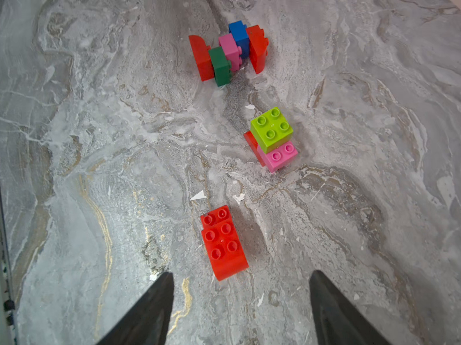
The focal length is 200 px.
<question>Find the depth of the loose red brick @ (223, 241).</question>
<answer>0.186 meters.</answer>
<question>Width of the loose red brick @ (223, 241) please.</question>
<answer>0.032 meters.</answer>
